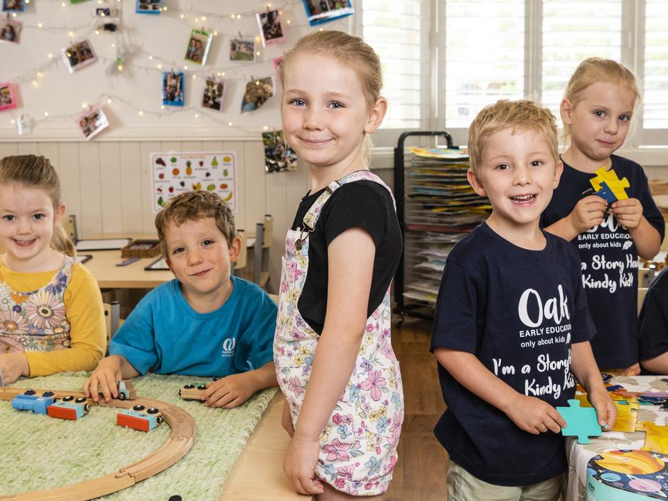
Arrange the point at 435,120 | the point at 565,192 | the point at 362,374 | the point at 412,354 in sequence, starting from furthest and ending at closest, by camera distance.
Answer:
1. the point at 435,120
2. the point at 412,354
3. the point at 565,192
4. the point at 362,374

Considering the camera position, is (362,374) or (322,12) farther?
(322,12)

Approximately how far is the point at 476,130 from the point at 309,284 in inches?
17.3

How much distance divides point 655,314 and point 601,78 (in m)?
0.52

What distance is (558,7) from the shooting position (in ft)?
14.5

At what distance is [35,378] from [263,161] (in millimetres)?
2751

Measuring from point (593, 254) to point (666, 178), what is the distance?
3.10 m

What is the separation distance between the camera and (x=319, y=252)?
1.05 metres

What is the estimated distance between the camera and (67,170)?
13.5 feet

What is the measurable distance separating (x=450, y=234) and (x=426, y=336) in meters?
0.59

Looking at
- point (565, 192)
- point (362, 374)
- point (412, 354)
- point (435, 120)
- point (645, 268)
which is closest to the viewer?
point (362, 374)

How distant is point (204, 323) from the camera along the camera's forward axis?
60.0 inches

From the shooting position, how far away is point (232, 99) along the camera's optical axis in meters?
4.06

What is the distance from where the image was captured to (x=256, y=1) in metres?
3.98

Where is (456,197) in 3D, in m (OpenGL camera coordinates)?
(0.66, 0.28, -4.09)

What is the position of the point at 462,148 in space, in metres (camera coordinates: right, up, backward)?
(0.71, 0.56, -4.19)

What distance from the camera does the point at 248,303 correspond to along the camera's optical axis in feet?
5.09

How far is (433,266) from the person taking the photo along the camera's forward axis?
13.7 ft

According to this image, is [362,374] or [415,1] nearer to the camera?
[362,374]

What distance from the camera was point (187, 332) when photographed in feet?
4.97

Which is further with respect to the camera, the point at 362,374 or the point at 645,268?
the point at 645,268

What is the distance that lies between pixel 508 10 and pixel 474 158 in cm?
346

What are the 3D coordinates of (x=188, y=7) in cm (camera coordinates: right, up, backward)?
(-75, 126, -397)
